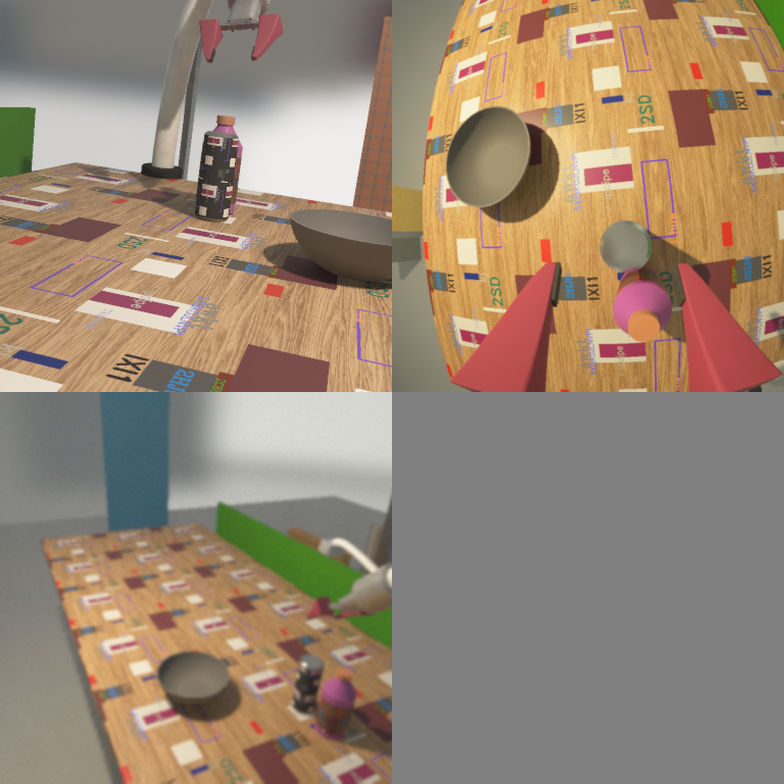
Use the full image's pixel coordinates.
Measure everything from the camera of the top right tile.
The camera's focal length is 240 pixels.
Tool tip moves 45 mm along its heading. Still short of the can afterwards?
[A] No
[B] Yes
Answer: B
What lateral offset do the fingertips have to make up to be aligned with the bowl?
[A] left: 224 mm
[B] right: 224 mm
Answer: A
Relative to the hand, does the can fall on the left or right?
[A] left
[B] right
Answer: B
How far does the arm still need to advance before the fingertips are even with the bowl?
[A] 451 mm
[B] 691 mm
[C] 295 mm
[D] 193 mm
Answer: C
